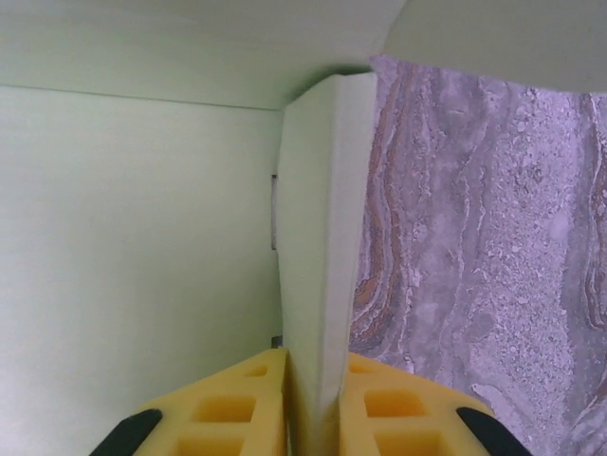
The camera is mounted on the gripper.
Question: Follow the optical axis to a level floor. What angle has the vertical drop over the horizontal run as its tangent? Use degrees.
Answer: About 65°.

